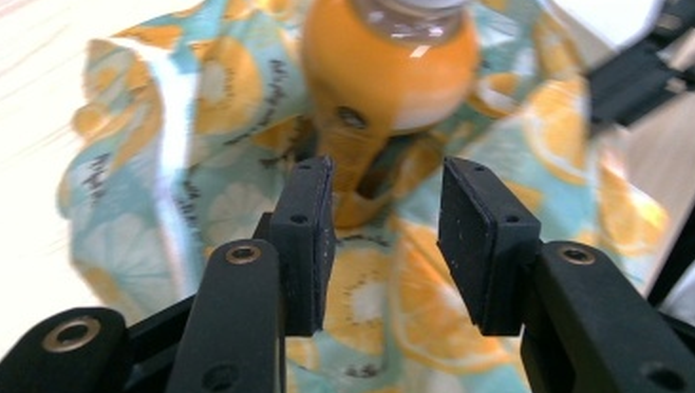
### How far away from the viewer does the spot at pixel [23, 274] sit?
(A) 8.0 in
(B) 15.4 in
(A) 8.0 in

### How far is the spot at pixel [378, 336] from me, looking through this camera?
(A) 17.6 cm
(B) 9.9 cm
(A) 17.6 cm

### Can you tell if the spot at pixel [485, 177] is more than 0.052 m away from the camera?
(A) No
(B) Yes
(B) Yes

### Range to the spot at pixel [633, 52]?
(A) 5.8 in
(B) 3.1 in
(A) 5.8 in

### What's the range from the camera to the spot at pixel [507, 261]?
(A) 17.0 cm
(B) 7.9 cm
(B) 7.9 cm

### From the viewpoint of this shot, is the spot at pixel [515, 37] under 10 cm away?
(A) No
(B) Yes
(A) No

